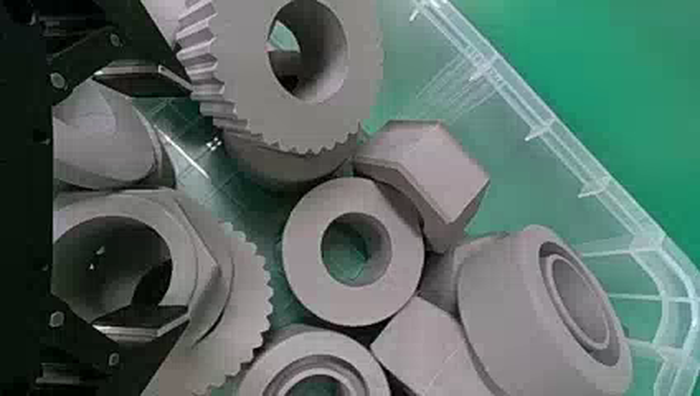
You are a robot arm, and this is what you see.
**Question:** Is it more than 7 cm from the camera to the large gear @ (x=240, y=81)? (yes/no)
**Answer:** yes

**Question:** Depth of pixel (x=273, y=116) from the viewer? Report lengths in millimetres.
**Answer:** ~177 mm

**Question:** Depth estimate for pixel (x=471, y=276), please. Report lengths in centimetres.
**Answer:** ~21.7 cm

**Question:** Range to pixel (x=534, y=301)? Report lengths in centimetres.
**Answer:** ~18.0 cm

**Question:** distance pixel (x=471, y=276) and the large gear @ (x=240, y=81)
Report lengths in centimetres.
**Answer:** ~16.9 cm

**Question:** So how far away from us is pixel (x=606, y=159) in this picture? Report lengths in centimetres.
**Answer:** ~40.5 cm

